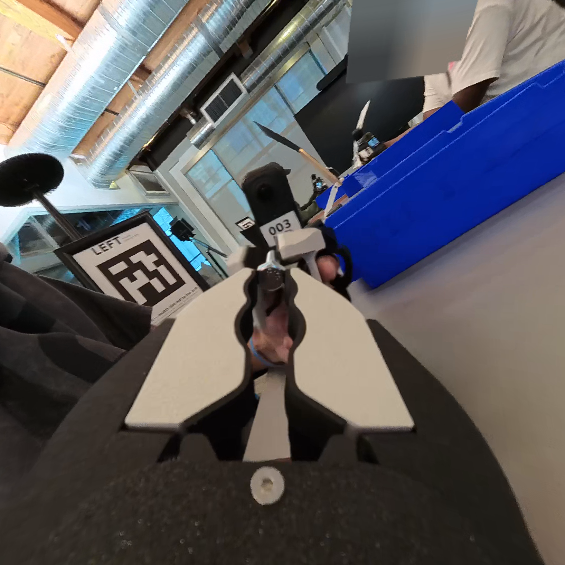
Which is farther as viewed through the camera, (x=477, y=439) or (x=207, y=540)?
(x=477, y=439)

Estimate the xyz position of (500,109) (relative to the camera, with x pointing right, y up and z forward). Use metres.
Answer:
(0.224, 0.177, 0.305)

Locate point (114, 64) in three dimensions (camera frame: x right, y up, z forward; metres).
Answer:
(-1.451, 1.858, 2.404)

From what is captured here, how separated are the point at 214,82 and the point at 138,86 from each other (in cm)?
134.9

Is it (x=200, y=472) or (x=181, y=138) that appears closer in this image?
(x=200, y=472)

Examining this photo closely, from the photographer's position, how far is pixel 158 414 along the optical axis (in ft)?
0.20

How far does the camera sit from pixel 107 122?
362.8cm

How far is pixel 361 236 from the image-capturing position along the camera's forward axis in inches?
14.23

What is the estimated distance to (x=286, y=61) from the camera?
429.1 cm

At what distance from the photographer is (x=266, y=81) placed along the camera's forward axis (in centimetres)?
435.2

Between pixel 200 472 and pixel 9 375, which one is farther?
pixel 9 375

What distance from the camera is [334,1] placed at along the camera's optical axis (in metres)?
3.79

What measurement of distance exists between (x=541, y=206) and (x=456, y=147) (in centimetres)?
10.4

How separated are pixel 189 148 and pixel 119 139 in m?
1.84

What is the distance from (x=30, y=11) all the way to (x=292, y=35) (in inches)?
120.09

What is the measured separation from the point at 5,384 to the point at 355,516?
13.47 inches

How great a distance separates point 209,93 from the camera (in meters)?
4.38

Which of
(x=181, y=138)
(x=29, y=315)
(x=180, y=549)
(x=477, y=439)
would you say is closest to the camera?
(x=180, y=549)

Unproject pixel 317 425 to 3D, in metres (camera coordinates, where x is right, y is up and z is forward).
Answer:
(0.008, -0.036, 0.068)

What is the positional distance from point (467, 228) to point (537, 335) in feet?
0.71

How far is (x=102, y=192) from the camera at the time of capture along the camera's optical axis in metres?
3.50

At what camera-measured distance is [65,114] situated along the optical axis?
98.59 inches

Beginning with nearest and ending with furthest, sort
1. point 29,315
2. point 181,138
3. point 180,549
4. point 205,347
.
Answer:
1. point 180,549
2. point 205,347
3. point 29,315
4. point 181,138
